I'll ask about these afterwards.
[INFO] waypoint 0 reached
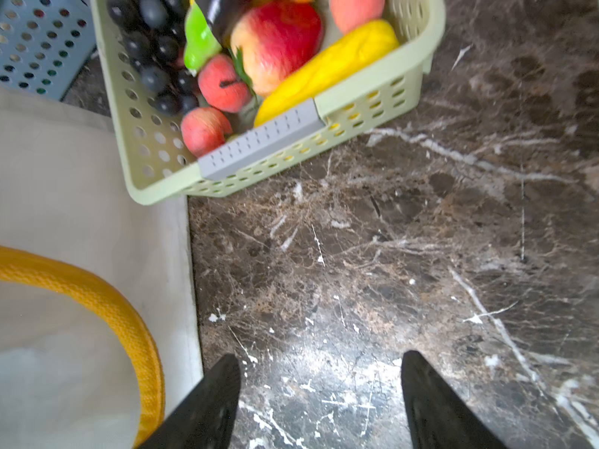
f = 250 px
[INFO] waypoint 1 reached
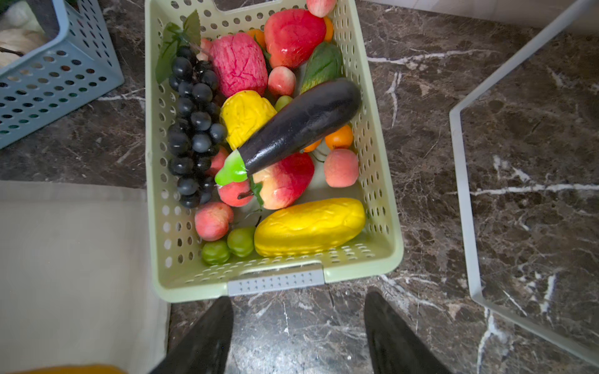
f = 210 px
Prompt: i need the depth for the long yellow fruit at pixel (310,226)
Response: Approximately 20.5cm.

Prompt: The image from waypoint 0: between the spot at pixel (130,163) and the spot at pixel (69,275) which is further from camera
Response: The spot at pixel (130,163).

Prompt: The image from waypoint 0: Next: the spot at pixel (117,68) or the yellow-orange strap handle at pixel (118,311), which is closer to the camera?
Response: The yellow-orange strap handle at pixel (118,311).

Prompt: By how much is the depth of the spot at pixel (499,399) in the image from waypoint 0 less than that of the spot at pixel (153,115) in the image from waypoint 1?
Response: 4.5cm.

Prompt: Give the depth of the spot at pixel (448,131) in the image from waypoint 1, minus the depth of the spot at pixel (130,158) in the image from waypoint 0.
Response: 6.7cm.

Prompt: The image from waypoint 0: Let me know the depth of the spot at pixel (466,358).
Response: Approximately 16.6cm.

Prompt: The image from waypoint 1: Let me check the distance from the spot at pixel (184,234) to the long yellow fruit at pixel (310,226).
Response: Approximately 12.9cm.

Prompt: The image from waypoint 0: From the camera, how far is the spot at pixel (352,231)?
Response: Approximately 20.1cm.

